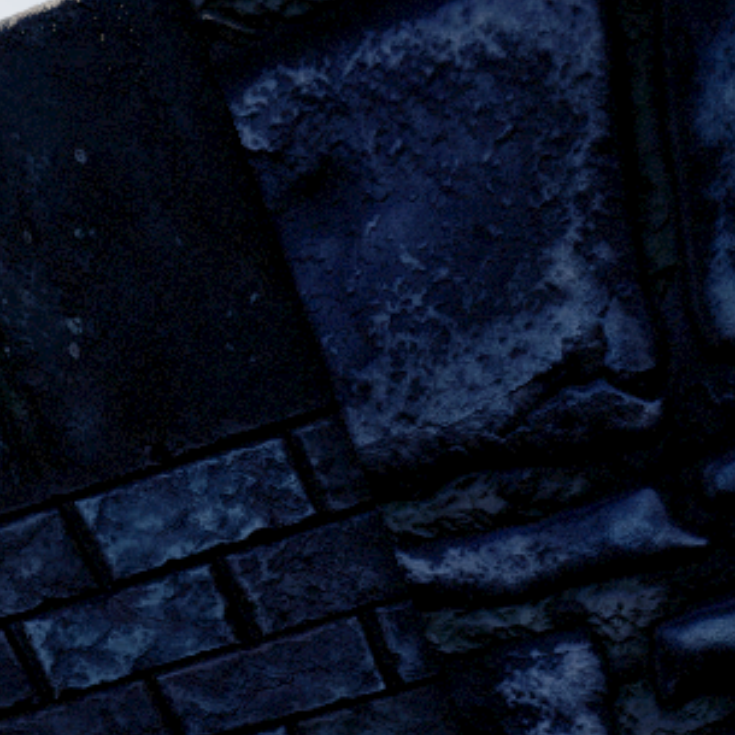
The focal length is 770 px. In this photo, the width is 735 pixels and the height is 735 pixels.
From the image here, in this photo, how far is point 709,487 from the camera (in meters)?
1.02

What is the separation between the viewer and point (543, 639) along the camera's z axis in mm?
1076

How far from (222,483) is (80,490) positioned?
20 cm

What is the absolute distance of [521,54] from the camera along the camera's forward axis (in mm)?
863

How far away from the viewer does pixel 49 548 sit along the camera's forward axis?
1.06m

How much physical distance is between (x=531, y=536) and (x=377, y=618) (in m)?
0.26

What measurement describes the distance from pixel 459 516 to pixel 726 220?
0.48 m

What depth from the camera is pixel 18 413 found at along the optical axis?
1.00m

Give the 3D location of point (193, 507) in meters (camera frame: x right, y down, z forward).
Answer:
(-0.24, 0.19, 1.05)

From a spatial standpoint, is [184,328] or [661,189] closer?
[661,189]

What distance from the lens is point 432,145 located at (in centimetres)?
89

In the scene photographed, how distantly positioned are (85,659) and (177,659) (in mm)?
136

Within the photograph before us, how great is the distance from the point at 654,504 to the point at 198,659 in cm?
68

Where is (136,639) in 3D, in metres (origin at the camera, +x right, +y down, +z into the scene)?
(-0.34, 0.40, 1.10)

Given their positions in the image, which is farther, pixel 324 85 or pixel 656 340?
pixel 656 340

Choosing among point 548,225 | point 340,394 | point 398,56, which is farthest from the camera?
point 340,394

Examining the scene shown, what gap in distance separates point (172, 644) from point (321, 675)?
226 millimetres

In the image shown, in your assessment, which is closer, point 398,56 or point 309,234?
point 398,56

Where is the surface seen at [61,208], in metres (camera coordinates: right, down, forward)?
(-0.37, -0.19, 0.93)

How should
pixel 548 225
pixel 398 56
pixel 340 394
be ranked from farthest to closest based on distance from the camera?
1. pixel 340 394
2. pixel 548 225
3. pixel 398 56

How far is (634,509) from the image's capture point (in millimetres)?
1022

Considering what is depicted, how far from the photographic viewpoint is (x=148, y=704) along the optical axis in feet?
3.73

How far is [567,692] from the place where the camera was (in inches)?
43.4
